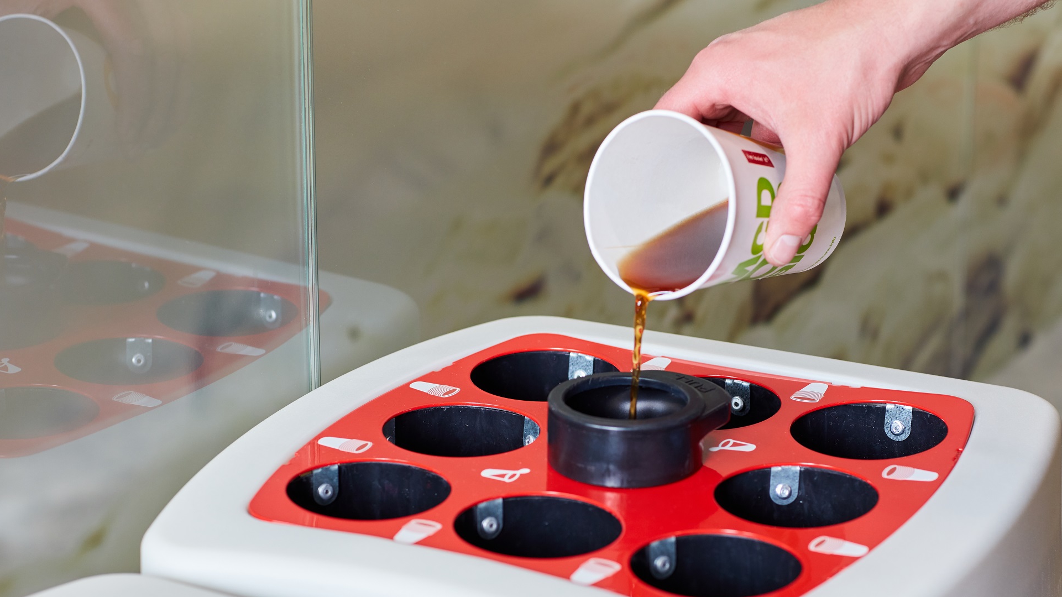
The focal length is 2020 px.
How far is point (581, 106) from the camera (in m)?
1.182
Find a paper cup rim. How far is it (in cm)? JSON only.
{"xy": [731, 202], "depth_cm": 88.5}
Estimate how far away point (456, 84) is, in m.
1.085
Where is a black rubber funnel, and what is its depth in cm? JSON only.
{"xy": [628, 439], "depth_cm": 85.1}
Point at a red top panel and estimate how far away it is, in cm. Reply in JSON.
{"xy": [636, 504], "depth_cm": 85.4}
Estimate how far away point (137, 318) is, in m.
0.956
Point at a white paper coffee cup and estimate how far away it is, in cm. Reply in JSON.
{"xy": [685, 187], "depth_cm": 96.6}
